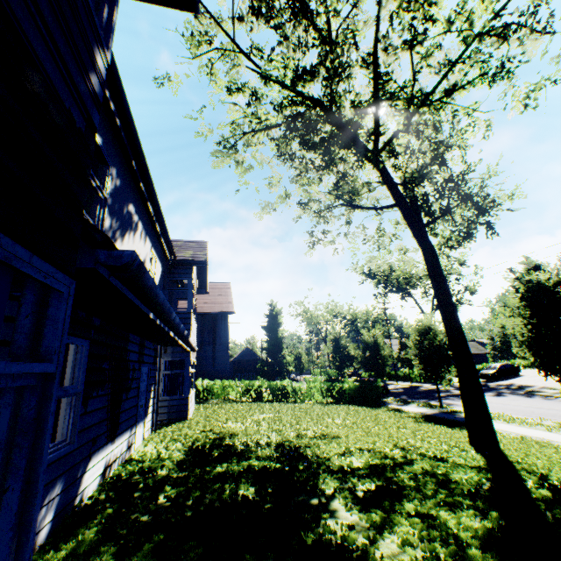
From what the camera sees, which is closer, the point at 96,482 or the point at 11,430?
the point at 11,430

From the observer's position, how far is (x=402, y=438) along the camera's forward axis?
32.4 ft

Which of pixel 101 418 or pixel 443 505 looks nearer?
pixel 443 505

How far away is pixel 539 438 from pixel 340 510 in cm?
1181

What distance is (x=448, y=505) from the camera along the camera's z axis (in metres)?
4.47

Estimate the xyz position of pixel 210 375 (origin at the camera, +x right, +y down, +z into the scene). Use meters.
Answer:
(-5.91, 8.07, 23.80)

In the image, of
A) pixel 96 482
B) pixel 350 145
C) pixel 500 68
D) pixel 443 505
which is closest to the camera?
pixel 443 505

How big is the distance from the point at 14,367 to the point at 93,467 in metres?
5.15

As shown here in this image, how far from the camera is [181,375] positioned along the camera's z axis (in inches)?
468

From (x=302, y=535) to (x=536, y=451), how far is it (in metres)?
9.95

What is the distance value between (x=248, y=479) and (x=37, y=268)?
18.3 ft

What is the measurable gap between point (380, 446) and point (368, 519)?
4977mm

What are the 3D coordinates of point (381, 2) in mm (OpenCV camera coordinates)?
(2938, -8077, 8141)

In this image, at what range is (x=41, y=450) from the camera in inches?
58.4

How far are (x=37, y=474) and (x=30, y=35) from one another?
7.19ft

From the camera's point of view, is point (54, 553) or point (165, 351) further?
point (165, 351)

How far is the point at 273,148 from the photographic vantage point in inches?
712

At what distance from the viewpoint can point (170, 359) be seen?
1167 centimetres

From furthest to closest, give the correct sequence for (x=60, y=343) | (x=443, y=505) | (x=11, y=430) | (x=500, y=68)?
1. (x=500, y=68)
2. (x=443, y=505)
3. (x=60, y=343)
4. (x=11, y=430)

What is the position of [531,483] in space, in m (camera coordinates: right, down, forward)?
(5.13, 4.15, 5.73)

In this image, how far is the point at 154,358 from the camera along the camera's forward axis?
33.4 feet

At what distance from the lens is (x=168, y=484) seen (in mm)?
5047

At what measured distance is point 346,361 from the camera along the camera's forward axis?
3234cm
